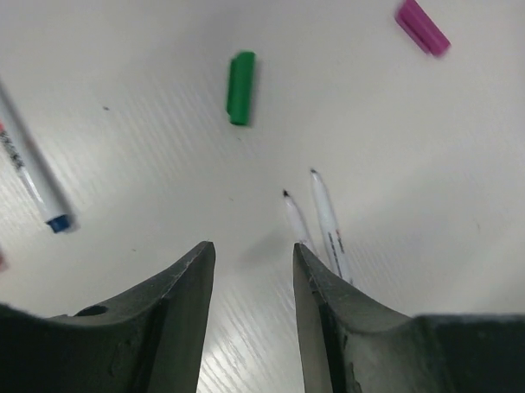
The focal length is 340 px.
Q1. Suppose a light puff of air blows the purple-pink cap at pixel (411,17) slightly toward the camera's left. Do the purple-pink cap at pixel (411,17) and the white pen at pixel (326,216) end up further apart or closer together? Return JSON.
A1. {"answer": "closer together"}

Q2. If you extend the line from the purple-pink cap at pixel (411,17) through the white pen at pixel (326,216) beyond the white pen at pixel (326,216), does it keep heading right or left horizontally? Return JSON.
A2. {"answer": "left"}

